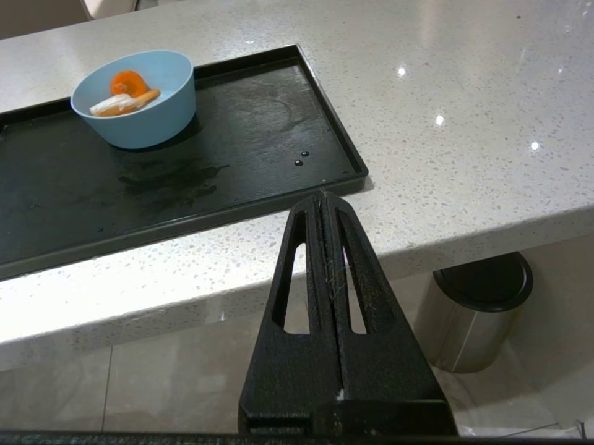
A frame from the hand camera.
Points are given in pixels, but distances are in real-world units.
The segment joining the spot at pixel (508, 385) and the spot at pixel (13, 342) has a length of 1100 mm.
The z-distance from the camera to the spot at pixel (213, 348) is 1158 mm.
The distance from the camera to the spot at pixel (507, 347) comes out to 1072 mm.
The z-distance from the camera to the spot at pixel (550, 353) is 905 mm.
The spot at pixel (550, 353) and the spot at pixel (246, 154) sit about 901 mm from each other.
